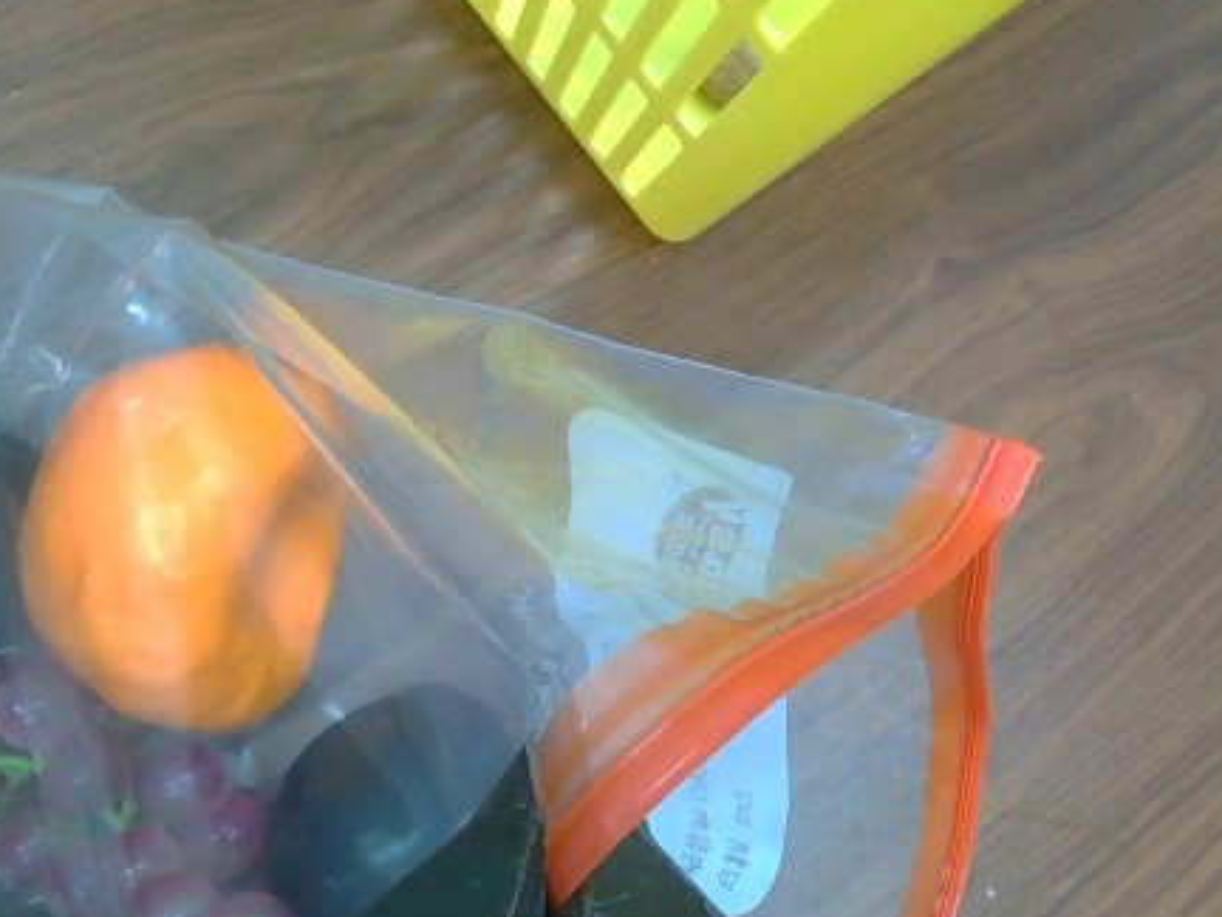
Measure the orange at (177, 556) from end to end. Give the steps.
Actual size: about 8.5 cm
Endpoints: (134, 717), (234, 345)
Size in the image = sqrt((234 - 134)^2 + (717 - 345)^2) = 385 px
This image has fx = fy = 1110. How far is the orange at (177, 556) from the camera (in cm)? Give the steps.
Distance = focal length * actual size / size in the image = 1110 * 8.5 / 385 = 24.5 cm
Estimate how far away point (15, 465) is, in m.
0.243
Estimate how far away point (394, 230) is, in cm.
31.2
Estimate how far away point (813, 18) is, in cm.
21.0
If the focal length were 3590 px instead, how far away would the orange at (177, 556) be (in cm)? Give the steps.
Distance = focal length * actual size / size in the image = 3590 * 8.5 / 385 = 79.3 cm
